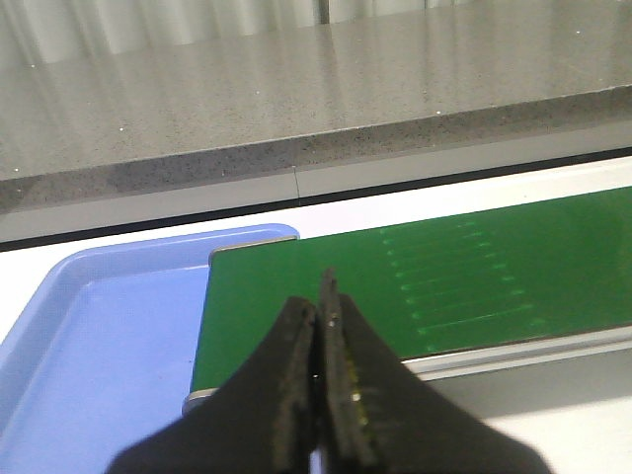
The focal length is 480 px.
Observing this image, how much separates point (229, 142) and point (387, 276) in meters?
0.290

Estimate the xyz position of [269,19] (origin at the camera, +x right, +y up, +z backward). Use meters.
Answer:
(-0.109, 0.448, -1.113)

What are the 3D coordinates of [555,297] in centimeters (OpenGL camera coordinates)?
(16.2, -5.6, -33.2)

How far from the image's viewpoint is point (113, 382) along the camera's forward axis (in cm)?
40.6

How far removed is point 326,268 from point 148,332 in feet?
0.608

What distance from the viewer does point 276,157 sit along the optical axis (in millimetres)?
580

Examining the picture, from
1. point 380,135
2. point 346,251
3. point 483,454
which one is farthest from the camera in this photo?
point 380,135

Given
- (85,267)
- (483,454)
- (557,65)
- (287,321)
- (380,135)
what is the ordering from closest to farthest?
(483,454) < (287,321) < (85,267) < (380,135) < (557,65)

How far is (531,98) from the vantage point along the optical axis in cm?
56.9

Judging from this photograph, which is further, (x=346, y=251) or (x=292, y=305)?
(x=346, y=251)

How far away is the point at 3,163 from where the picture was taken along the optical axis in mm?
616

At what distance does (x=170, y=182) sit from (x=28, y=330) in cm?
22.4

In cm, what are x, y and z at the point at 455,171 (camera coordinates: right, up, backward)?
(17.4, 5.5, -60.6)

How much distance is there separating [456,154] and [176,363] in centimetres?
39.5

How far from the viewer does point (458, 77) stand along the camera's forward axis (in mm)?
680

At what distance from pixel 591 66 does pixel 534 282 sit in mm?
424

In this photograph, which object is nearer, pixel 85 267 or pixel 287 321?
pixel 287 321

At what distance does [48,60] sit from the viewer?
1086 mm

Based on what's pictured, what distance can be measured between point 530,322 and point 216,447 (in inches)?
11.77

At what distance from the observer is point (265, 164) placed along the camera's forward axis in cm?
58.4

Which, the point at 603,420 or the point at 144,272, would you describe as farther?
the point at 144,272

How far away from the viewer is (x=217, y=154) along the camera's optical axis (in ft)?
1.879

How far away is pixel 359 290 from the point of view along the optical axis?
36.7cm
